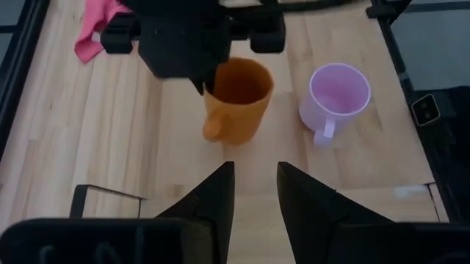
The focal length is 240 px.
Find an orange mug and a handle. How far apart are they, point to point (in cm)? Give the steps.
Orange mug: pixel (239, 70), depth ≈ 30.9 cm
Handle: pixel (324, 135), depth ≈ 32.9 cm
Offset across the image ≈ 14.5 cm
Depth offset = 32.9 − 30.9 = 2.0 cm
Straight-line distance = √(offset across the image² + depth offset²) = √(14.5² + 2.0²) = 14.6 cm
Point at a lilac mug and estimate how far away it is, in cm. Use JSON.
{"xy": [336, 99], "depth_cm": 41.1}
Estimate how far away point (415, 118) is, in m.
0.405
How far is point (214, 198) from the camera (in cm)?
7.0
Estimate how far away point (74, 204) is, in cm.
20.4
